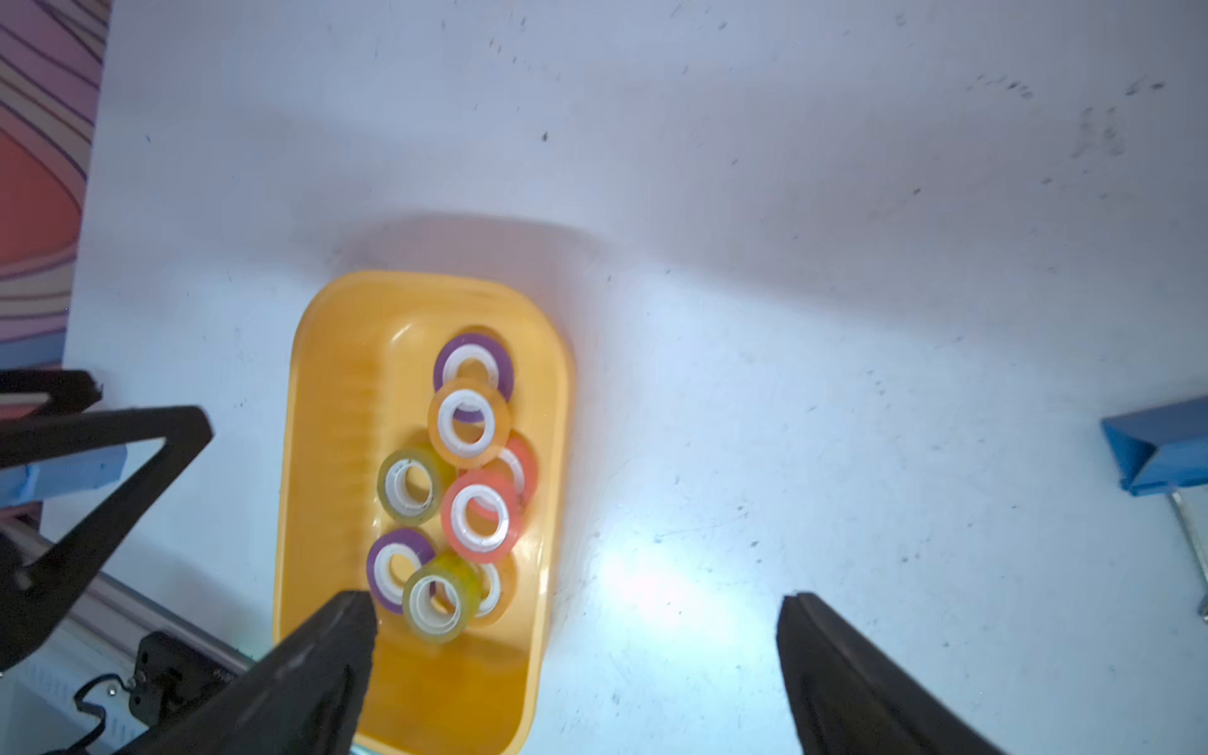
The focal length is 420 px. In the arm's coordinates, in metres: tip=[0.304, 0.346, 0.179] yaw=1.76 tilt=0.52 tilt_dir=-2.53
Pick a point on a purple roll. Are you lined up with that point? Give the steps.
Purple roll: pixel (472, 347)
Spot straight below the gripper: (654, 468)
Offset right in the picture ≈ -0.115 m
Offset up in the picture ≈ 0.069 m
Picture right, in the arm's axes = (cos(yaw), sin(yaw)) = (cos(1.76), sin(1.76)) = (-0.188, 0.982)
Picture up, in the arm's axes = (-sin(yaw), cos(yaw)) = (-0.982, -0.188)
Move = offset right × picture right + offset up × picture up = -0.115 × (-0.188, 0.982) + 0.069 × (-0.982, -0.188) = (-0.046, -0.126) m
Target = tip + move = (0.304, 0.346) + (-0.046, -0.126) = (0.258, 0.220) m
Distance to move = √((-0.046)² + (-0.126)²) = 0.134 m
Lined up (within 0.02 m)? 0.134 ≥ 0.02, so no
